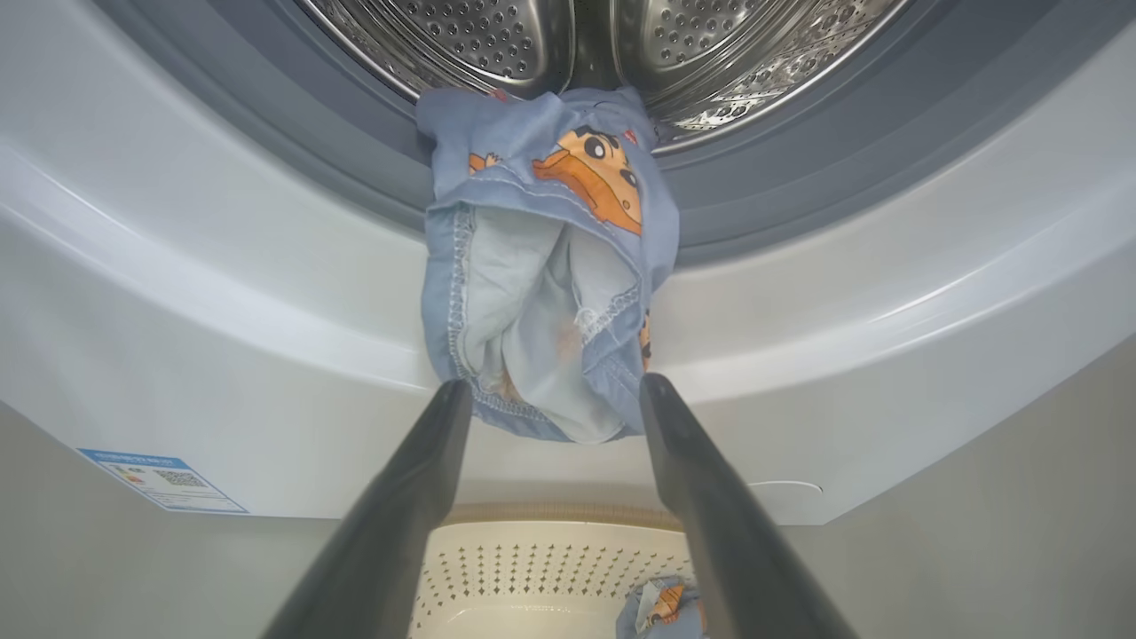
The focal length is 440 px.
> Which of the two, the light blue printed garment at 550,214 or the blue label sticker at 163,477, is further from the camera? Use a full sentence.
Given the light blue printed garment at 550,214 and the blue label sticker at 163,477, the farther one from the lens is the blue label sticker.
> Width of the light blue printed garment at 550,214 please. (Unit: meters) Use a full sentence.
The width across the light blue printed garment at 550,214 works out to 0.094 meters.
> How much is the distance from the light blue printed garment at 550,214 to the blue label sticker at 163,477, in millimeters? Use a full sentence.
The distance separating the light blue printed garment at 550,214 and the blue label sticker at 163,477 is roughly 346 millimeters.
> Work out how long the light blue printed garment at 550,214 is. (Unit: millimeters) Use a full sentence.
Taking its longest dimension, the light blue printed garment at 550,214 measures about 154 millimeters.
